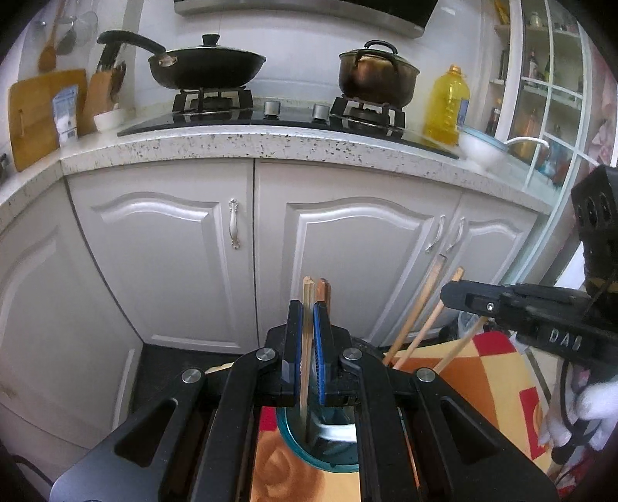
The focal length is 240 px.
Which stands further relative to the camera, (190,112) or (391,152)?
(190,112)

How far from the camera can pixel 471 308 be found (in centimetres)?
12.2

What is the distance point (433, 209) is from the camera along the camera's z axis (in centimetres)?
46.3

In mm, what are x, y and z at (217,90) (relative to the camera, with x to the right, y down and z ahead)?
(-222, -409, 468)

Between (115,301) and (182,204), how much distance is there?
0.444m

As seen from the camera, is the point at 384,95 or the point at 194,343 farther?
the point at 194,343

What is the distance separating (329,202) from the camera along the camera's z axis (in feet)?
1.422

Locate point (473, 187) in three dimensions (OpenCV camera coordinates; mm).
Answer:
(358, -140, 403)

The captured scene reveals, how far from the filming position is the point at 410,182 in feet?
1.358

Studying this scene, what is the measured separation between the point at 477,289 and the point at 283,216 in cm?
36.4

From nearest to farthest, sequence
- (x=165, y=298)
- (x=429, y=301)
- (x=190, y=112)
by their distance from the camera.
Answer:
(x=190, y=112) → (x=165, y=298) → (x=429, y=301)

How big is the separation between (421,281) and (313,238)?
1.164 ft

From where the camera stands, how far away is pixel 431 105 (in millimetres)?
748

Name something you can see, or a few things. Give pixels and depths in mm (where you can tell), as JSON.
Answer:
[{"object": "speckled counter", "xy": [247, 145], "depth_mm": 326}, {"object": "teal glass cup", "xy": [287, 432]}, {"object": "pale wooden chopstick", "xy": [304, 370]}, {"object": "cloth", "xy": [486, 386], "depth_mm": 279}]

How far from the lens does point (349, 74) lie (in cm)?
48.4

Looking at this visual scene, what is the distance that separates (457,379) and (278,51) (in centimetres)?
106.2

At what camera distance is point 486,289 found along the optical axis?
0.401ft

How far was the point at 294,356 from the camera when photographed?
82 mm
